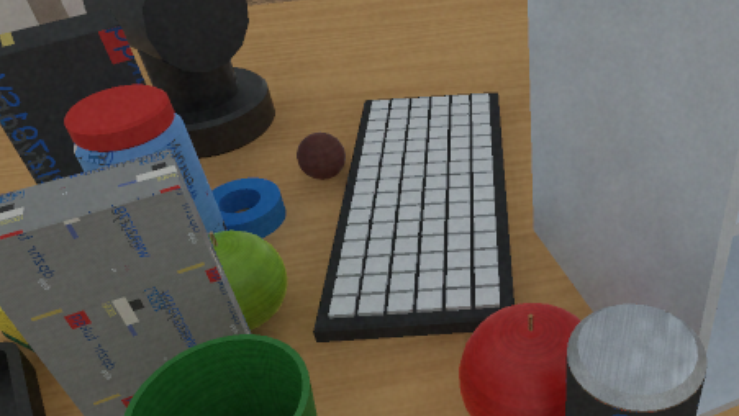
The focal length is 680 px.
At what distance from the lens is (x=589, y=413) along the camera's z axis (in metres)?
0.241

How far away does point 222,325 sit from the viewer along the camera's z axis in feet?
1.266

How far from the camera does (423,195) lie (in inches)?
21.45

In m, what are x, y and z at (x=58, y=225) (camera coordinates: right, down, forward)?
(-0.130, 0.009, 0.329)

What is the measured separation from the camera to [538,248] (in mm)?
493

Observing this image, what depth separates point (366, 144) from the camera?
613mm

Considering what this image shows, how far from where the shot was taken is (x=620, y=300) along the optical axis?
385mm

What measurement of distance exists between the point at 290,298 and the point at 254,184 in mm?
126

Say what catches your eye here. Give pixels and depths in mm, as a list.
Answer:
- keyboard (420,223): 517 mm

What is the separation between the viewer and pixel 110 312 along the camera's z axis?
1.183 feet

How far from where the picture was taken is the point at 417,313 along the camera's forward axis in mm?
443

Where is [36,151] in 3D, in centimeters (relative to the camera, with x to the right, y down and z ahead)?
(-21.5, -3.5, 51.4)

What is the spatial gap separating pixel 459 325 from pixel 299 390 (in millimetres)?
145
